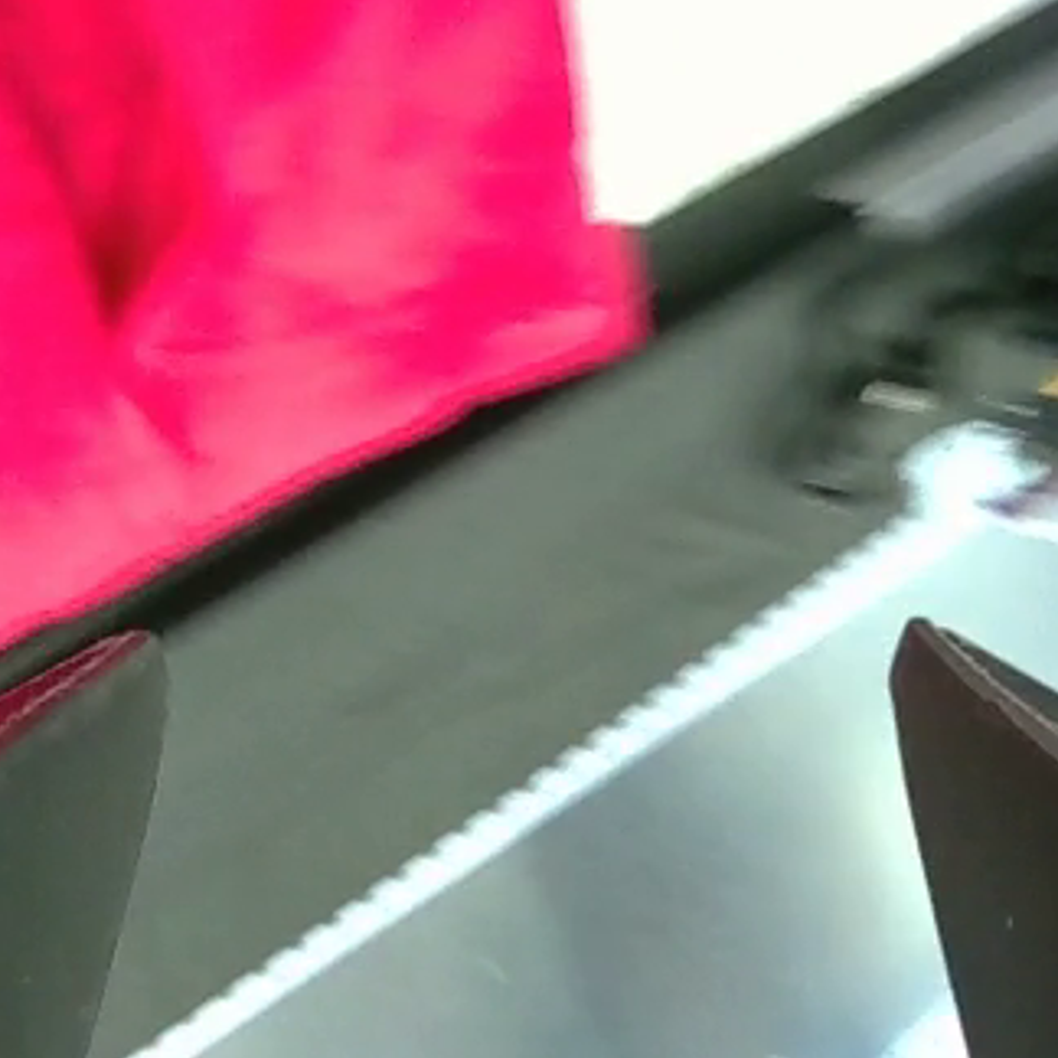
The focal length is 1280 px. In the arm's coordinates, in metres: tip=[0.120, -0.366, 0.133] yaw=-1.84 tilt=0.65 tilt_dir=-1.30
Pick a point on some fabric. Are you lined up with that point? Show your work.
Fabric: pixel (27, 119)
Spot straight below the gripper: (163, 306)
Error right in the picture ~ -0.015 m
Error up in the picture ~ 0.036 m
Picture right, in the arm's axes = (cos(yaw), sin(yaw)) = (cos(-1.84), sin(-1.84)) = (-0.266, -0.964)
Picture up, in the arm's axes = (-sin(yaw), cos(yaw)) = (0.964, -0.266)
Move = error right * picture right + error up * picture up = -0.015 * (-0.266, -0.964) + 0.036 * (0.964, -0.266) = (0.039, 0.005) m
New position = tip + move = (0.120, -0.366) + (0.039, 0.005) = (0.159, -0.361) m
Length of the move = sqrt(0.039**2 + 0.005**2) = 0.039 m
Lined up (within 0.02 m)? 0.039 >= 0.02, so no
